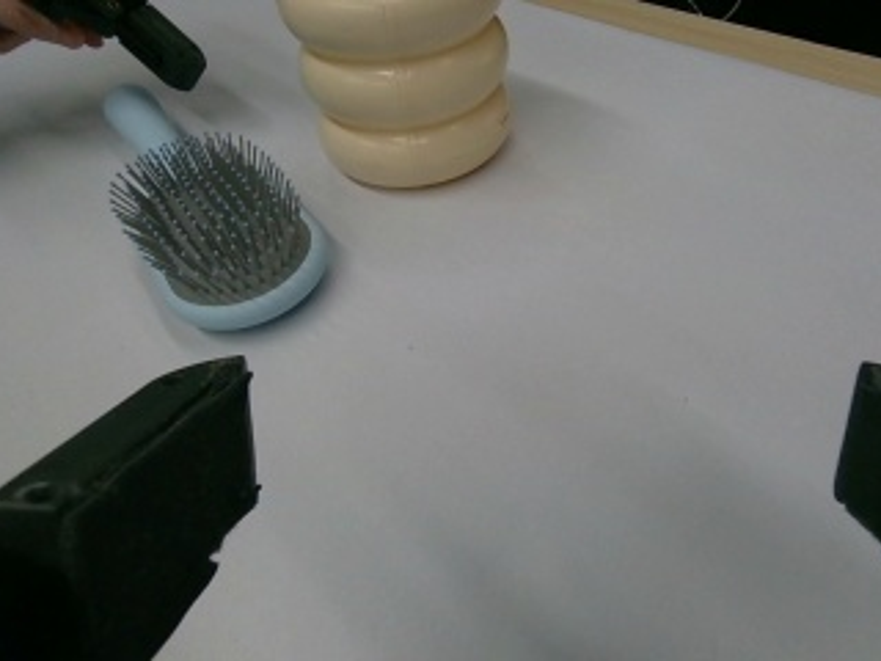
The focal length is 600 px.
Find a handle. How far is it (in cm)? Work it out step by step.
Location: (139, 117)
Endpoints: (123, 137), (158, 101)
Size in pixels = sqrt((158 - 123)**2 + (137 - 101)**2) = 50 px
Physical size ~ 3.0 cm
Distance from the camera = focal length * physical size / size in pixels = 600 * 3.0 / 50 = 36.0 cm
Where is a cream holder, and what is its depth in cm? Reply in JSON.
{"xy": [400, 59], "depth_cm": 25.4}
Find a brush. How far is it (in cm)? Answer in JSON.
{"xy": [224, 229], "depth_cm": 24.2}
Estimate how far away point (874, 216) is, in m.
0.26
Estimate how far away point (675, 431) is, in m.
0.20
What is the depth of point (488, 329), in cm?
23.7
